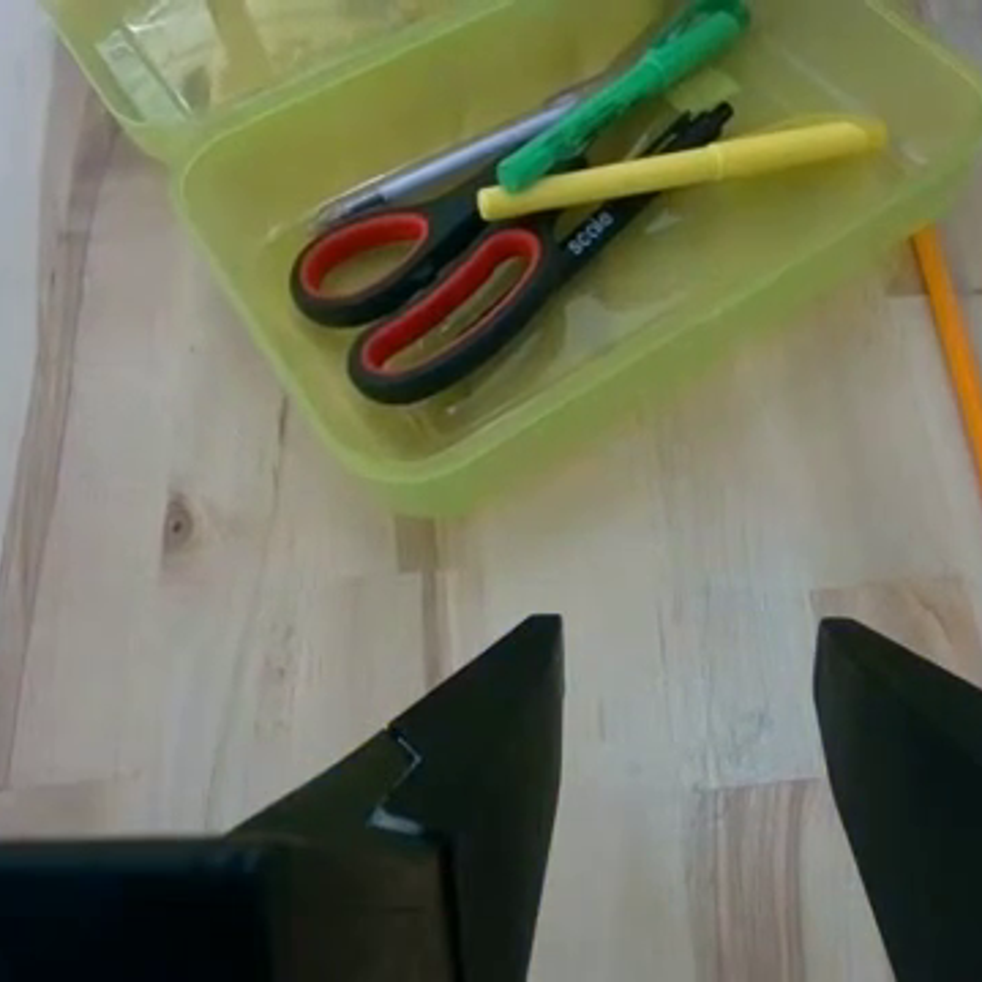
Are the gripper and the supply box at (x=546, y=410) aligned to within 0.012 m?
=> No.
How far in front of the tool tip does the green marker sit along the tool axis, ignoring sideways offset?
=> About 0.228 m, forward only.
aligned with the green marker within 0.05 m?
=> No.
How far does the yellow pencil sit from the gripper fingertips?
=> It measures 0.202 m.
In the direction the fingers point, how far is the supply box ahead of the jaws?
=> The supply box: 0.136 m.
